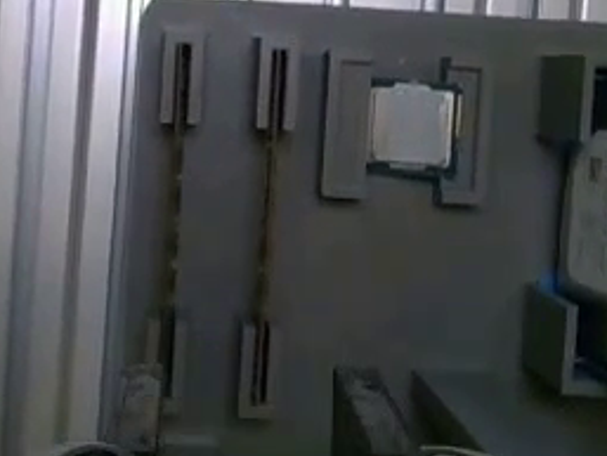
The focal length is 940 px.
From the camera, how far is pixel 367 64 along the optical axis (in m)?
0.363

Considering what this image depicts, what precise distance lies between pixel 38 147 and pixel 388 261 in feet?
0.480

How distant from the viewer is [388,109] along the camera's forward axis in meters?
0.367

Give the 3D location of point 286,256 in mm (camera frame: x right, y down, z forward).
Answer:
(-7, 11, 377)

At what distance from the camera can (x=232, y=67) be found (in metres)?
0.361

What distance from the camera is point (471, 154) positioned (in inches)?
14.75

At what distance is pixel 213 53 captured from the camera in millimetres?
359

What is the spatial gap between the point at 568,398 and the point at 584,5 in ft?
0.521

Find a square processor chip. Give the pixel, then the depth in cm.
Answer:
(412, 126), 36.9 cm

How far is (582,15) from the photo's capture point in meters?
0.387

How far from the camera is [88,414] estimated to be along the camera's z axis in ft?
1.244

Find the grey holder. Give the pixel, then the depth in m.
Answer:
[419,284], 0.387 m

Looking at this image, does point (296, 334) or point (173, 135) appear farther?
point (296, 334)

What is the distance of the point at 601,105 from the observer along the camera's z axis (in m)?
0.357

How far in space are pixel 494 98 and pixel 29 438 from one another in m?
0.230

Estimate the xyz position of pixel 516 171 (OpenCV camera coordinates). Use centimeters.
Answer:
(8.4, -2.3, 38.5)

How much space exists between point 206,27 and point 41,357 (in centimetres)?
14.8
